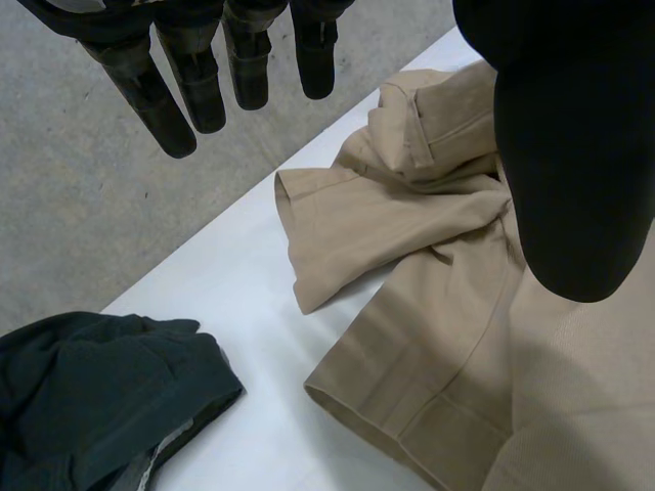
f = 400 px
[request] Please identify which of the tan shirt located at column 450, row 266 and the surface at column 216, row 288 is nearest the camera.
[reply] The tan shirt located at column 450, row 266 is nearer the lens.
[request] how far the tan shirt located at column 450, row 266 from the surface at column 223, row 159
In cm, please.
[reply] Looks like 51.7 cm.
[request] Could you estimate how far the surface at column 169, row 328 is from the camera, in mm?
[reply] Approximately 431 mm.
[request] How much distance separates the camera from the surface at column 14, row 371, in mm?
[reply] It's about 369 mm away.
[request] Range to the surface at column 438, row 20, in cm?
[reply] That's 80.1 cm.
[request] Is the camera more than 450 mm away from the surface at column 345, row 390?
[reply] no
